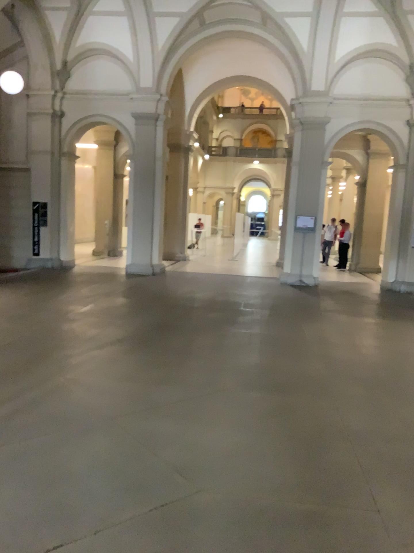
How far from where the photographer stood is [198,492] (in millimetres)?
2697

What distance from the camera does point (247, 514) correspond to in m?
2.53

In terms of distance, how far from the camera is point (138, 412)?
3732mm

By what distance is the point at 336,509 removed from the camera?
2607 mm

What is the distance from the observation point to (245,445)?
330 centimetres

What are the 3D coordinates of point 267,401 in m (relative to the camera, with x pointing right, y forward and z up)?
(0.54, 4.10, -1.16)

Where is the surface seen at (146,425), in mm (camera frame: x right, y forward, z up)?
(-451, 3512, -1173)

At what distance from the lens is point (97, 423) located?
350cm

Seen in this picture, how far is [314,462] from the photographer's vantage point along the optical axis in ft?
10.2

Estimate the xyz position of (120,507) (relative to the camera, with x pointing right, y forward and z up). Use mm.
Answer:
(-465, 2525, -1290)

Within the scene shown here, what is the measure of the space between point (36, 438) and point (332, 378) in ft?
9.63

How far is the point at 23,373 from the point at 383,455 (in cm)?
322

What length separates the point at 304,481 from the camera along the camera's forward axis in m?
2.87

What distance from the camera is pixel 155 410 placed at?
149 inches
